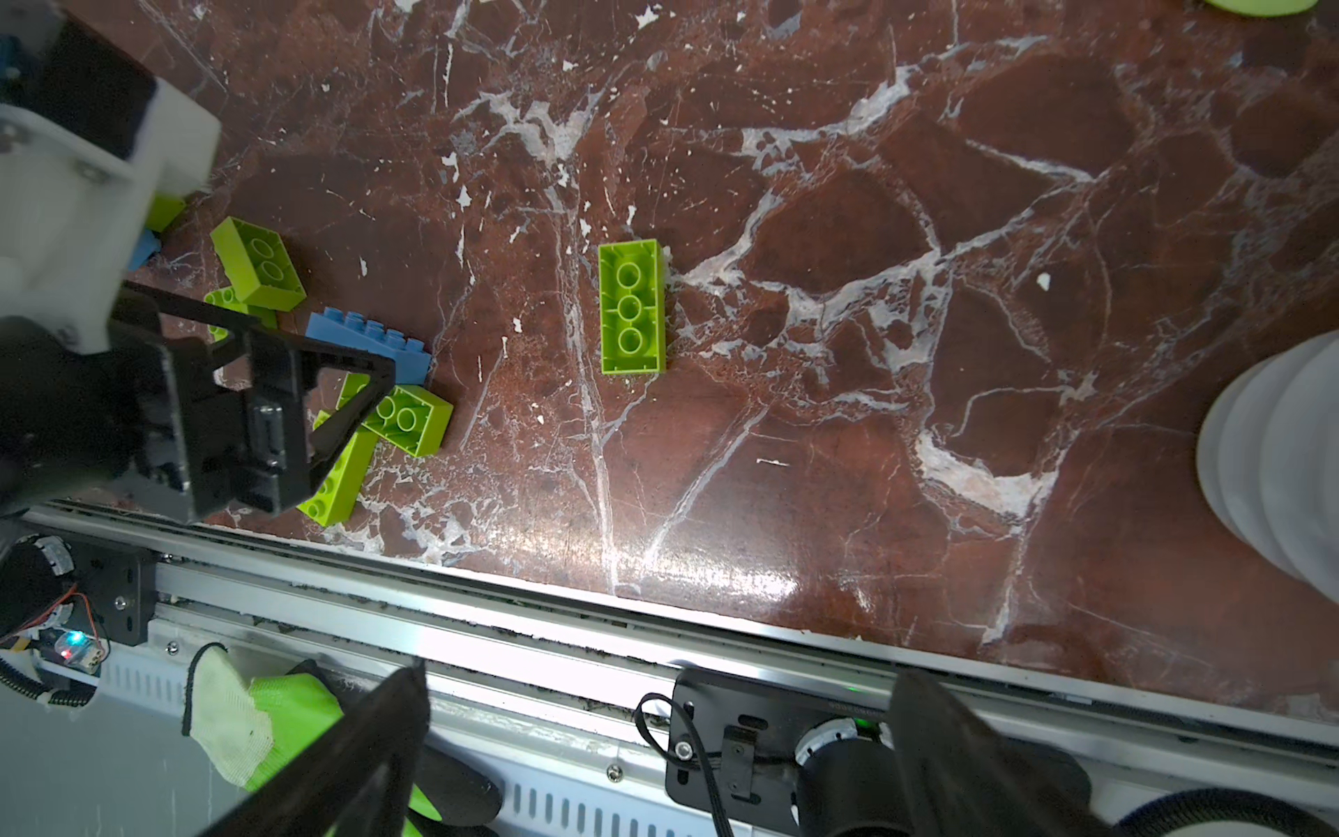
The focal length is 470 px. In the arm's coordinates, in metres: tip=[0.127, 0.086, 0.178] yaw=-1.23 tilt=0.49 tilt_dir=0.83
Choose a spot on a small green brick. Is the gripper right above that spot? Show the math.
Small green brick: at (258, 266)
Going straight down, the gripper lands at: (722, 504)
Error right in the image ≈ -0.292 m
Error up in the image ≈ 0.137 m
Image right, in the arm's axes = (cos(yaw), sin(yaw)) = (cos(-1.23), sin(-1.23)) = (0.334, -0.942)
Image up, in the arm's axes = (-sin(yaw), cos(yaw)) = (0.942, 0.334)
Move = error right * image right + error up * image up = -0.292 * (0.334, -0.942) + 0.137 * (0.942, 0.334) = (0.032, 0.321) m
Target = tip + move = (0.127, 0.086) + (0.032, 0.321) = (0.159, 0.407) m
Length of the move = sqrt(0.032^2 + 0.321^2) = 0.323 m
Lined up (within 0.02 m)? 0.323 >= 0.02, so no
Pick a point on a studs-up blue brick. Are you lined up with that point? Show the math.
Studs-up blue brick: at (332, 326)
Going straight down, the gripper lands at: (722, 504)
Error right in the image ≈ -0.226 m
Error up in the image ≈ 0.096 m
Image right, in the arm's axes = (cos(yaw), sin(yaw)) = (cos(-1.23), sin(-1.23)) = (0.334, -0.942)
Image up, in the arm's axes = (-sin(yaw), cos(yaw)) = (0.942, 0.334)
Move = error right * image right + error up * image up = -0.226 * (0.334, -0.942) + 0.096 * (0.942, 0.334) = (0.015, 0.245) m
Target = tip + move = (0.127, 0.086) + (0.015, 0.245) = (0.142, 0.331) m
Length of the move = sqrt(0.015^2 + 0.245^2) = 0.245 m
Lined up (within 0.02 m)? 0.245 >= 0.02, so no
